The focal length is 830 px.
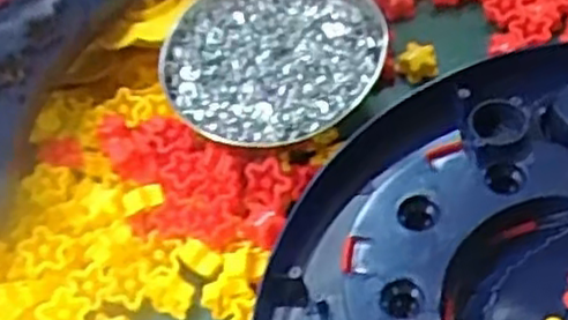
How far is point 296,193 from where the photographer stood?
17.81 inches

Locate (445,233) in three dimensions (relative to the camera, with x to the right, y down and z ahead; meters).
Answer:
(0.081, 0.037, 0.415)

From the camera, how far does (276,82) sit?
47.0 cm

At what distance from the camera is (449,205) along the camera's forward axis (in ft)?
1.389

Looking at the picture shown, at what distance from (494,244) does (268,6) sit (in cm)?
19.9

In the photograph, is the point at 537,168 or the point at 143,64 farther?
the point at 143,64

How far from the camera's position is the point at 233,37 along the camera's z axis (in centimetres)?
49.3

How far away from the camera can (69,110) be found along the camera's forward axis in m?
0.507

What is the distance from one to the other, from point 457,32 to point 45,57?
0.871 ft

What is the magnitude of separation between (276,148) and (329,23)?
9.5 cm

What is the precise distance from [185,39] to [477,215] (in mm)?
197

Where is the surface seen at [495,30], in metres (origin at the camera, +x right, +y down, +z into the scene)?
(0.137, -0.084, 0.534)

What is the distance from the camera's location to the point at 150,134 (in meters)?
0.480

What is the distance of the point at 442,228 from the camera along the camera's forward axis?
41.7 centimetres

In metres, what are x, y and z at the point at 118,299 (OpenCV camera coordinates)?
(-0.086, 0.073, 0.432)

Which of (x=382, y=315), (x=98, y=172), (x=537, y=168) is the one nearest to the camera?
(x=382, y=315)

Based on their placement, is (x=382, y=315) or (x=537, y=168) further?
(x=537, y=168)

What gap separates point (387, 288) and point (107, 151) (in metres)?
0.181

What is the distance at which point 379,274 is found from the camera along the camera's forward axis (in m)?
0.404

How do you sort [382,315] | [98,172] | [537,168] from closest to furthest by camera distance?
1. [382,315]
2. [537,168]
3. [98,172]

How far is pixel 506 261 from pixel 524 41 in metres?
0.170

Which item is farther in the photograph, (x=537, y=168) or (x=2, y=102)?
(x=2, y=102)

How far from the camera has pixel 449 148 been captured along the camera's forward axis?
0.444 m
